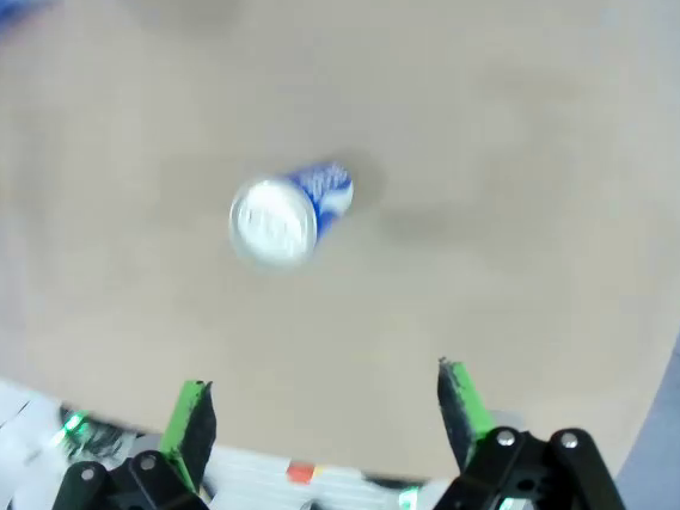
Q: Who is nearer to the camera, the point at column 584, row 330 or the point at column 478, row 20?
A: The point at column 478, row 20
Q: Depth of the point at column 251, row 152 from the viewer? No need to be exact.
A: About 0.35 m
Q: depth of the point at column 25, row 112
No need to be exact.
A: About 0.38 m
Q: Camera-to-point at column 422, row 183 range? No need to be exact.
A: About 0.34 m
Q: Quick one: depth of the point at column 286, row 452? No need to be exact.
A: About 0.46 m
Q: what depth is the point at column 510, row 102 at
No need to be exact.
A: About 0.31 m
